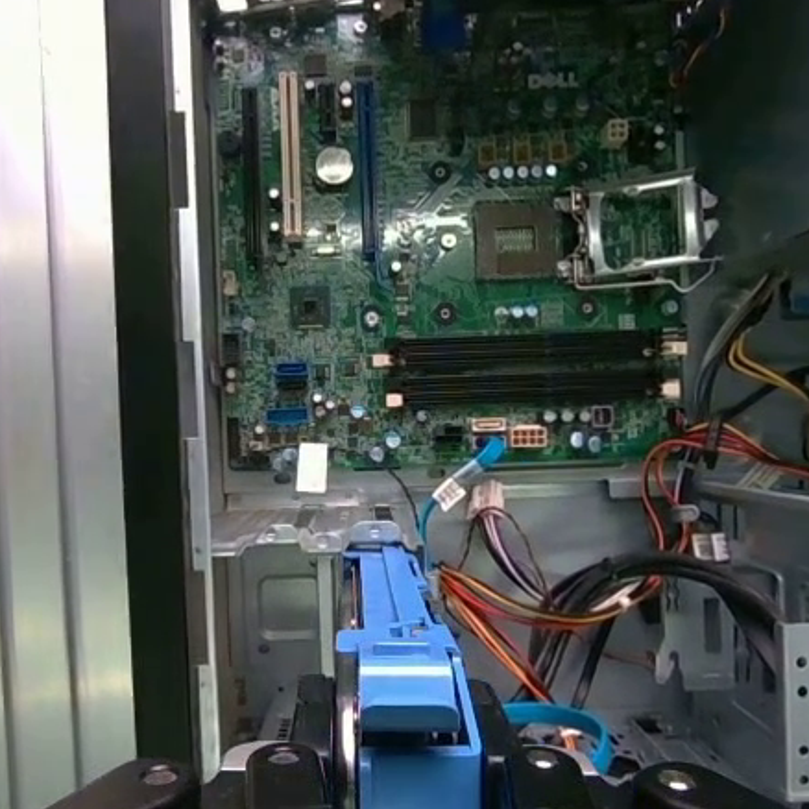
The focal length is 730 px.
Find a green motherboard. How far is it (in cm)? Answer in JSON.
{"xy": [449, 226], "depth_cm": 38.6}
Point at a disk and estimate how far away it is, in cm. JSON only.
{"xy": [403, 625], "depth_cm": 16.0}
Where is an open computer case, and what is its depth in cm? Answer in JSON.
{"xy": [259, 606], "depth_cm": 40.9}
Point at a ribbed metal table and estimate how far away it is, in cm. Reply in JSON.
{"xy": [8, 357], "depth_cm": 41.8}
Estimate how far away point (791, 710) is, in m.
0.243
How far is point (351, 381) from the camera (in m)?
0.390
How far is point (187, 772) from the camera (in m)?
0.104
